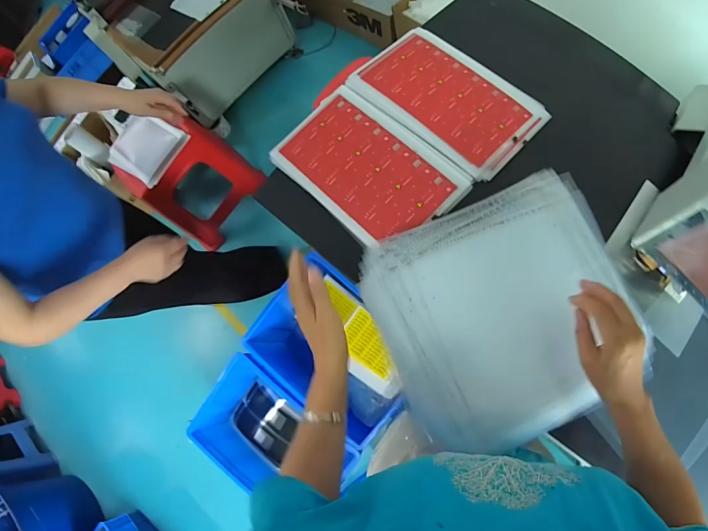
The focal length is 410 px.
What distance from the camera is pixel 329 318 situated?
1.602ft

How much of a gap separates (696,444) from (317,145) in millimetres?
866

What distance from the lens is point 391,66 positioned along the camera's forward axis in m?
0.670

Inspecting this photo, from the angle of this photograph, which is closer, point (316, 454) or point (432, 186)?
point (316, 454)

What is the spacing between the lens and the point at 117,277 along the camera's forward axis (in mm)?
643

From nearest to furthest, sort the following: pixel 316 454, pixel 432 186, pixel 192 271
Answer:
pixel 316 454
pixel 432 186
pixel 192 271

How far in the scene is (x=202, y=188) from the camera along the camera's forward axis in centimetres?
170.0

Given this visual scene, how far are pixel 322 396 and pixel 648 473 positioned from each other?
394 mm

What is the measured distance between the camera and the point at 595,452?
49.9cm

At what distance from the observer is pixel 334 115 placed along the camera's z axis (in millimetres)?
670

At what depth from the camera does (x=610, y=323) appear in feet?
1.180

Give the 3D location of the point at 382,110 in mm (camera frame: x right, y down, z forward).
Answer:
(40, -261, 647)

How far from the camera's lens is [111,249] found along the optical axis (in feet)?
2.336

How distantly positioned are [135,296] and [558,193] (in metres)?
0.859

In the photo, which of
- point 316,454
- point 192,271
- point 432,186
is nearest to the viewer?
point 316,454

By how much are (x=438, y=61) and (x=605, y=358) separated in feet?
1.862

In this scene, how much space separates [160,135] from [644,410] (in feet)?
4.249

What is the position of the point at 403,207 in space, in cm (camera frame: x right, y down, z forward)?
(7.4, -8.9, 61.1)

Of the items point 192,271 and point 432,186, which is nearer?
point 432,186

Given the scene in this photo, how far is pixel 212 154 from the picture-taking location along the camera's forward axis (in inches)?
48.30

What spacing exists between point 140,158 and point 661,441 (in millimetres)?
1350

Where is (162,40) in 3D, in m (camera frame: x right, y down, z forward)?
(-0.570, -0.637, 0.933)
